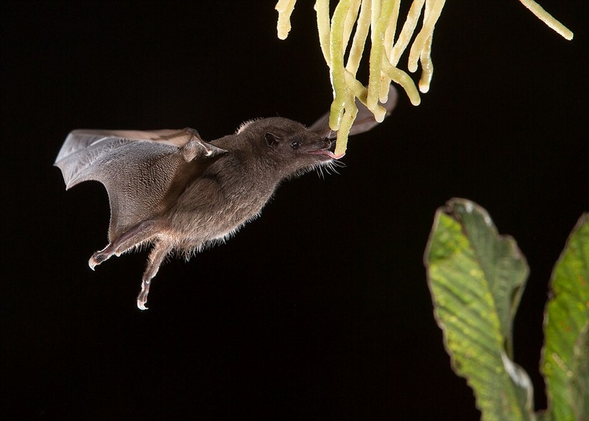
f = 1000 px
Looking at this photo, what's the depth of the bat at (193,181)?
339mm.
